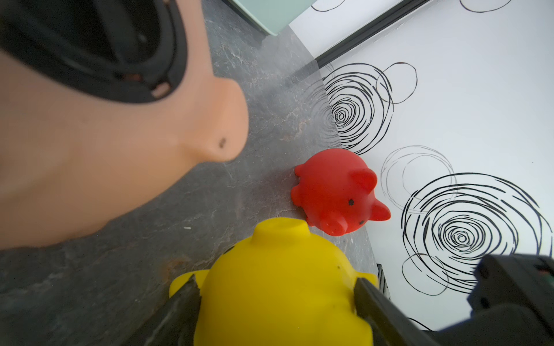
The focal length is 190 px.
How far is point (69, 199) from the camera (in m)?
0.038
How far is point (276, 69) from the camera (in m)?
0.362
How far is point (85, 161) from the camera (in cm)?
3.5
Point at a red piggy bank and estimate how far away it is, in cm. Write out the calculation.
Pixel: (333, 193)
Endpoints: (299, 206), (377, 177)
Apparent size = sqrt((377 - 299)^2 + (206 - 177)^2) = 83 px
Real size: about 10.2 cm
Depth = focal length * real size / apparent size = 190 * 10.2 / 83 = 23.3 cm
